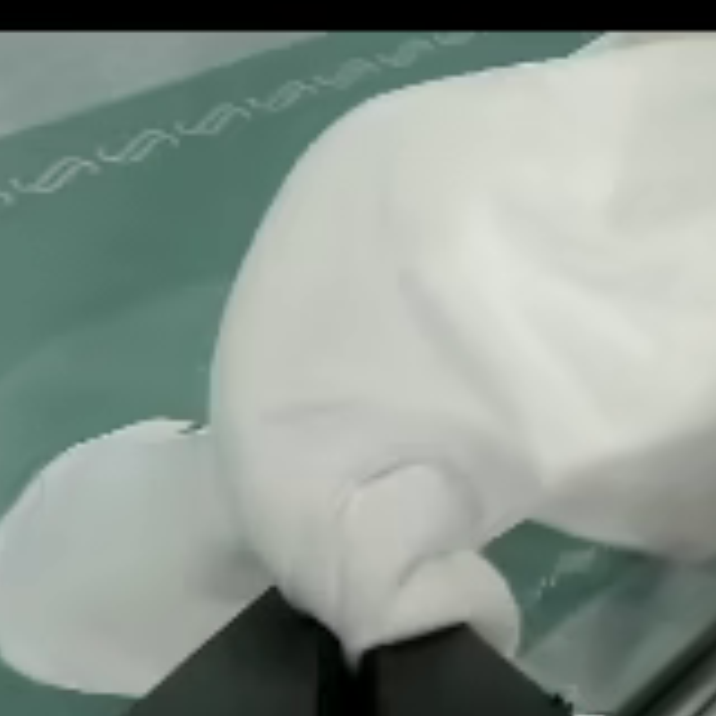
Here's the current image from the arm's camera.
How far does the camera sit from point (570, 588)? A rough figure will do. 46 centimeters
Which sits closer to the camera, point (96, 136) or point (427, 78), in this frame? point (96, 136)
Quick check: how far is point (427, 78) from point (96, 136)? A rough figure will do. 16 centimeters
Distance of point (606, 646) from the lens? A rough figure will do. 46 centimeters
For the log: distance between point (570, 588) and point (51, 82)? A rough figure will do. 29 centimeters
